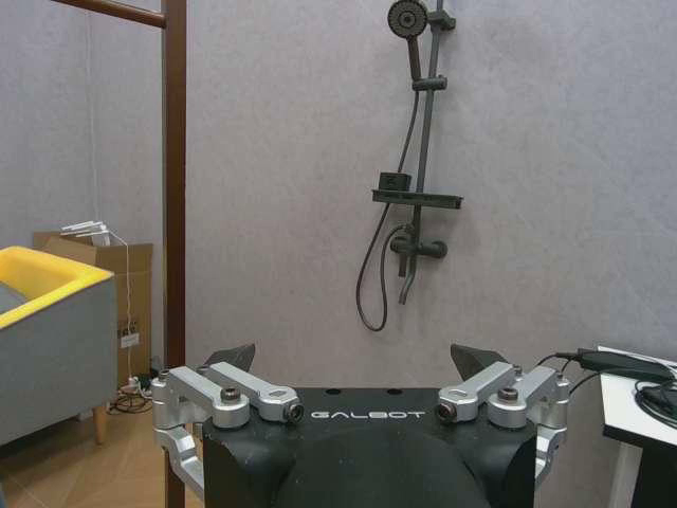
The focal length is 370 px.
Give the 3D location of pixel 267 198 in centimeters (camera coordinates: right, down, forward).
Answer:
(-29.3, -16.9, 151.5)

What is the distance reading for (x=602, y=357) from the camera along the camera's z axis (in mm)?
853

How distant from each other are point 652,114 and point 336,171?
899mm

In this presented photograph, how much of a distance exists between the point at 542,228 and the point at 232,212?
119.8 centimetres

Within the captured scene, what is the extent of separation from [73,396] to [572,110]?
6.263ft

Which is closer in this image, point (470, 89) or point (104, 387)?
point (470, 89)

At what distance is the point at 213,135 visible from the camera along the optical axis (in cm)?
163.3

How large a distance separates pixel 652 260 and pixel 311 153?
1.080 meters

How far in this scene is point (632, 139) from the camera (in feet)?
3.021

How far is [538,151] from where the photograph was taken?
1.026 meters

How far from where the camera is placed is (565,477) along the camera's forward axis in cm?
103.8

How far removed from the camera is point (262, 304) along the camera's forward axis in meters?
1.576

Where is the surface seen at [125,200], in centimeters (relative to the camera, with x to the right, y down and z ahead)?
(-112.6, -20.5, 192.5)

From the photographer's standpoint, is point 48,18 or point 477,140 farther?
point 48,18

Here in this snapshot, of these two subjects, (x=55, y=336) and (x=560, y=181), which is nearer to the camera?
(x=560, y=181)

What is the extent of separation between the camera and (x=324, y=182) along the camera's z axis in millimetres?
1378

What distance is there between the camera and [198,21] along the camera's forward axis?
1610mm
